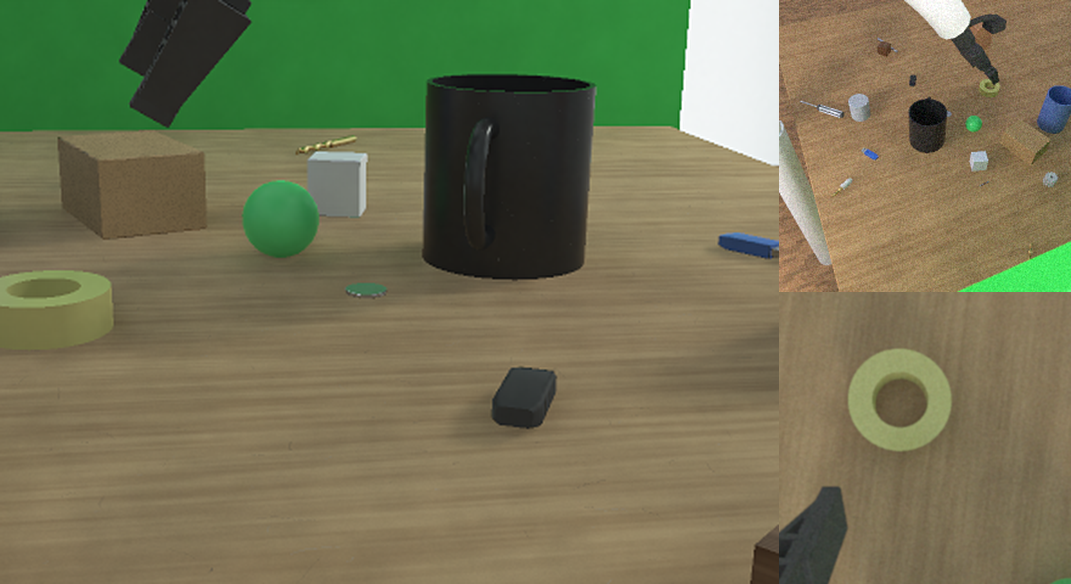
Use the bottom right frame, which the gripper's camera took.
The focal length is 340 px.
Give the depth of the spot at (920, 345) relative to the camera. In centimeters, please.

21.5 cm from the camera.

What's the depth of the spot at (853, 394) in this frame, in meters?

The camera is 0.193 m from the spot at (853, 394).

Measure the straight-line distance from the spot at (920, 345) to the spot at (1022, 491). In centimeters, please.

It's about 11.3 cm.

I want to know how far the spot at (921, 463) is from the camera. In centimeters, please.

That's 21.2 cm.

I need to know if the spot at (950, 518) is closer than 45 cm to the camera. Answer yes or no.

Yes

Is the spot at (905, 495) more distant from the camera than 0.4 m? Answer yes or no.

No

